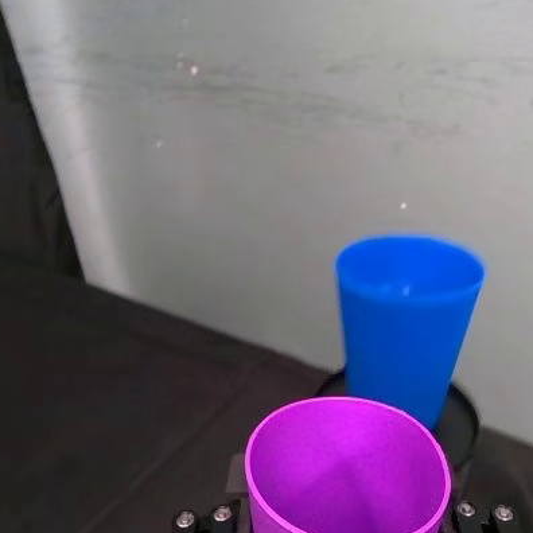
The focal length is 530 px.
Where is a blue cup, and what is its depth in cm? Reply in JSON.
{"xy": [401, 315], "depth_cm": 20.3}
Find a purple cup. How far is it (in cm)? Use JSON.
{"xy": [347, 477], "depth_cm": 16.2}
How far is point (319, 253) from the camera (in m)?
0.765
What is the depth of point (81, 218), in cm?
99.4
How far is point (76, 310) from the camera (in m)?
0.527
